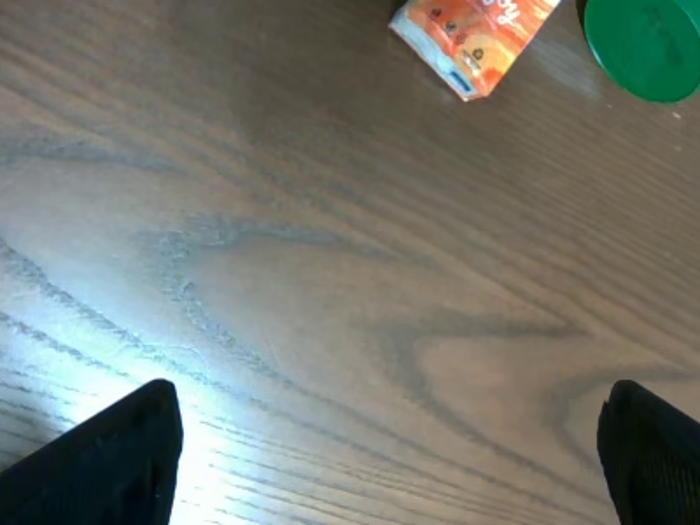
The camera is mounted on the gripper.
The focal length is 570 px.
A gripper sweeps horizontally across the image from the left edge to the right edge. Which does it pass first, the orange Kleenex tissue pack or the green-lidded jar? The orange Kleenex tissue pack
Which is nearer the left edge of the frame, the orange Kleenex tissue pack or the green-lidded jar? The orange Kleenex tissue pack
